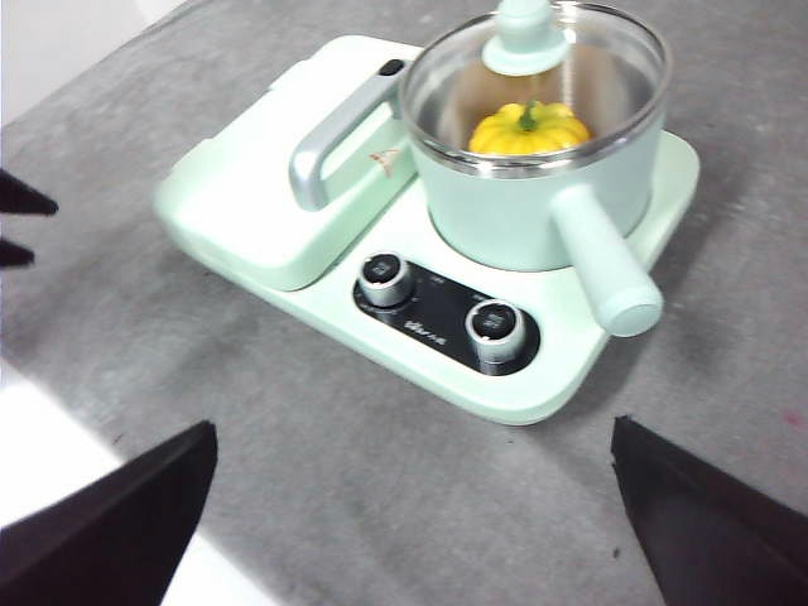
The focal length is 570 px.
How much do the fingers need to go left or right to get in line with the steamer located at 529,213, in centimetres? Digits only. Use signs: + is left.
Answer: -6.5
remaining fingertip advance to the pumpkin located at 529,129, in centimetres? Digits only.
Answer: 28.7
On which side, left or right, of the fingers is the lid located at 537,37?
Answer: right
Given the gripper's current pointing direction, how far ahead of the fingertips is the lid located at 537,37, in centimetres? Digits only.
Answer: 24.1
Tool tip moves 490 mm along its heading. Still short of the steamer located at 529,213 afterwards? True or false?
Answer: false
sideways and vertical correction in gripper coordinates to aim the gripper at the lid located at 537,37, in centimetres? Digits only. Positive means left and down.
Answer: [-6.7, -9.4]
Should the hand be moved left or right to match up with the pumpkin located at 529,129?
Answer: right
